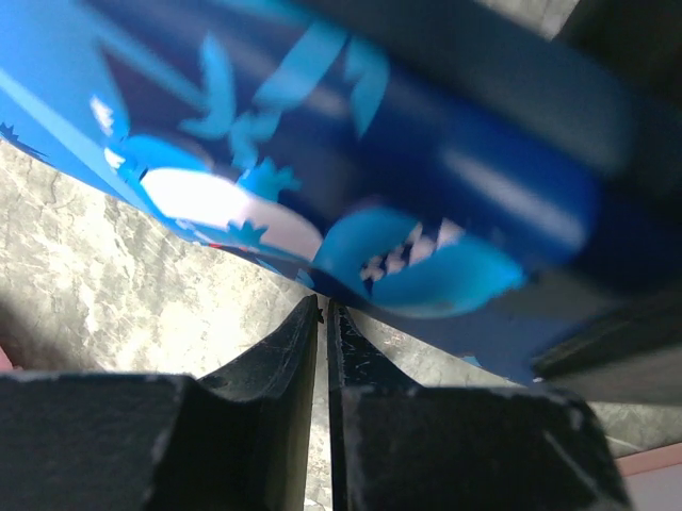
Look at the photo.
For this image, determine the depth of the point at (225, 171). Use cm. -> The camera is 8.4 cm from the point at (225, 171).
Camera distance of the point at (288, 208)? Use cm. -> That's 8.7 cm.
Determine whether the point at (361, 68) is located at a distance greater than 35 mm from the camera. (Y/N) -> Y
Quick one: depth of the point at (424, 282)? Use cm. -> The camera is 9.0 cm from the point at (424, 282).
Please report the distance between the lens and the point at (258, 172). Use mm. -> 81 mm.
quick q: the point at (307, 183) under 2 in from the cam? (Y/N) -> N
